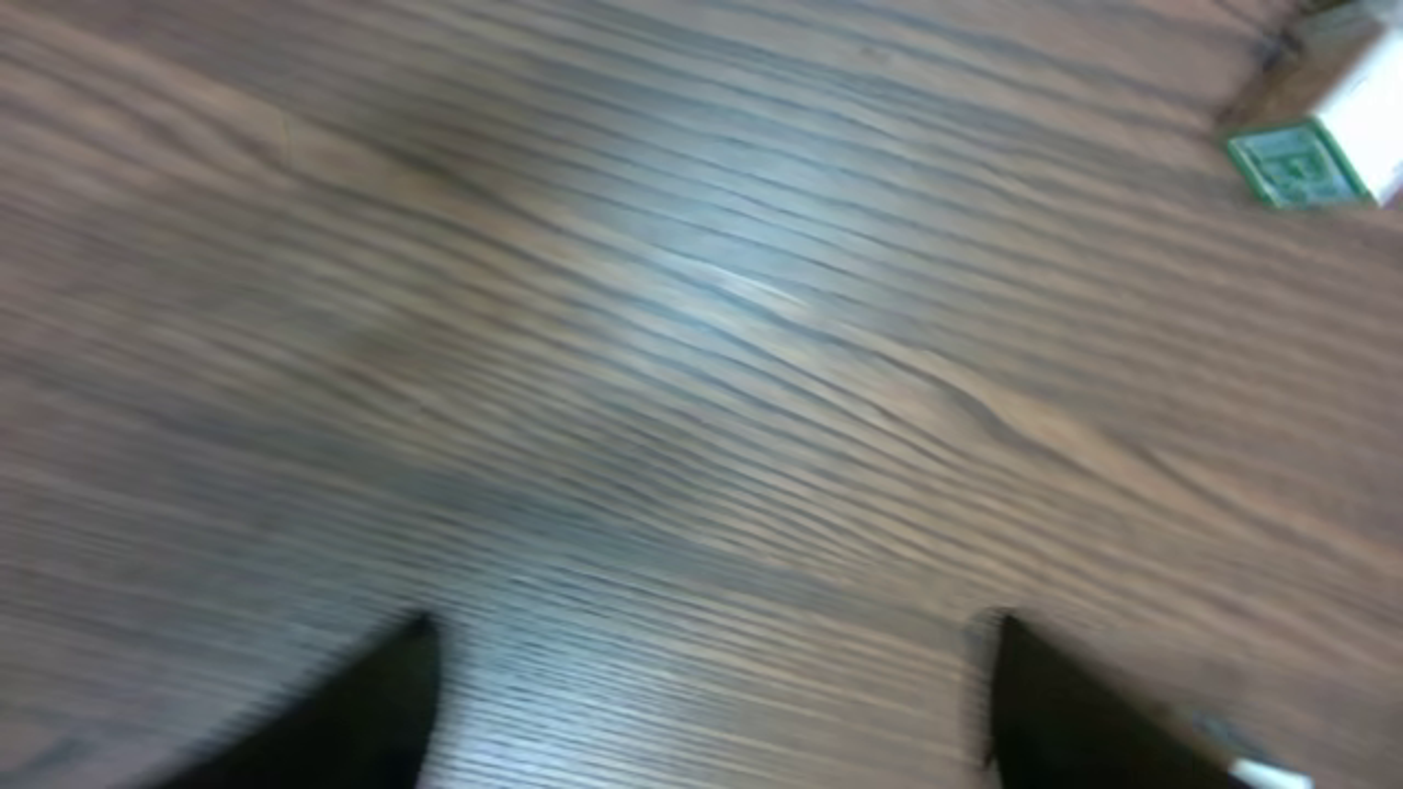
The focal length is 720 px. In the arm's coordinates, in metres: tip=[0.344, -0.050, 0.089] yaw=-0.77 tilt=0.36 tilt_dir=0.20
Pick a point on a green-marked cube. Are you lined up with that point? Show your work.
Green-marked cube: at (1312, 143)
Spot straight below the gripper: (624, 464)
Error right in the picture ≈ 0.178 m
Error up in the picture ≈ 0.086 m
Picture right, in the arm's axes = (cos(yaw), sin(yaw)) = (cos(-0.77), sin(-0.77)) = (0.718, -0.696)
Picture up, in the arm's axes = (-sin(yaw), cos(yaw)) = (0.696, 0.718)
Move = error right × picture right + error up × picture up = 0.178 × (0.718, -0.696) + 0.086 × (0.696, 0.718) = (0.188, -0.062) m
New position = tip + move = (0.344, -0.050) + (0.188, -0.062) = (0.532, -0.112) m
Length of the move = √(0.188² + (-0.062)²) = 0.198 m
Lined up (within 0.02 m)? 0.198 ≥ 0.02, so no
